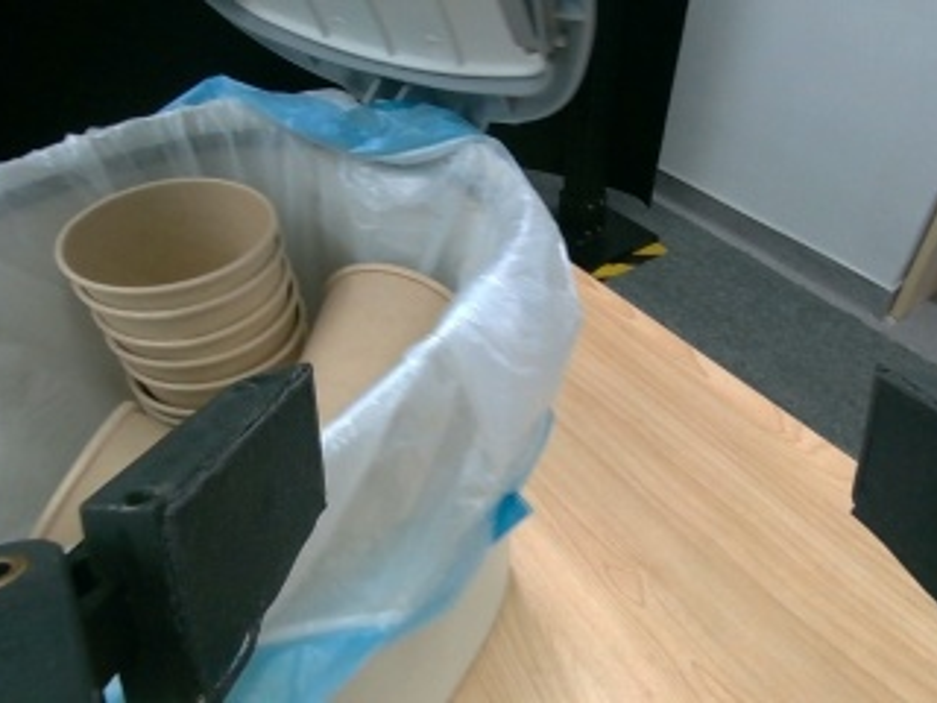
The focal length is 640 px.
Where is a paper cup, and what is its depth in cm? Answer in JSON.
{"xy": [168, 244], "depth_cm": 26.3}
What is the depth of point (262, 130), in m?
0.27
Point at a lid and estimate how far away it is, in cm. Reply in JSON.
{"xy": [481, 57], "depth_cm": 21.7}
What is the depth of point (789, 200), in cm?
155.8
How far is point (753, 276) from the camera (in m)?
1.60
